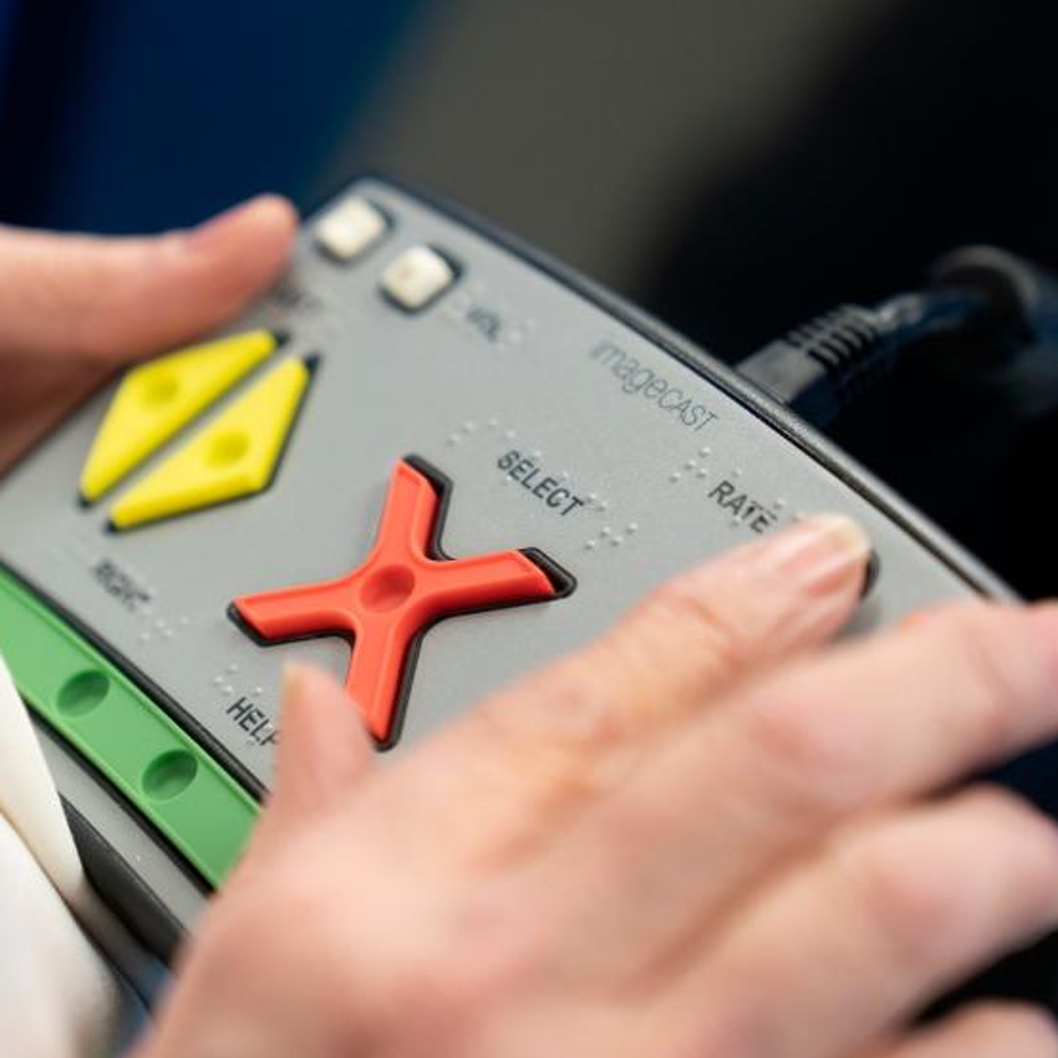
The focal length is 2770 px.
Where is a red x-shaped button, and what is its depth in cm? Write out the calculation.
Position in the image: (399, 595)
Endpoints: (258, 641), (532, 553)
Size in the image = √((532 - 258)² + (641 - 553)²) = 288 px
True size ≈ 4.7 cm
Distance = focal length × true size / size in the image = 2770 × 4.7 / 288 = 45.2 cm
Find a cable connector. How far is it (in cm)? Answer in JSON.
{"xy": [944, 311], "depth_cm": 51.9}
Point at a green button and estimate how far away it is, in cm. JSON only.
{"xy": [115, 723], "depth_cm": 45.8}
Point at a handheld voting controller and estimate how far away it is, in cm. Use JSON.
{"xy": [384, 532], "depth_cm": 45.6}
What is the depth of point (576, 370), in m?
0.461
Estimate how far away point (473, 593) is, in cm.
44.2
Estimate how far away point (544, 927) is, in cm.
36.3
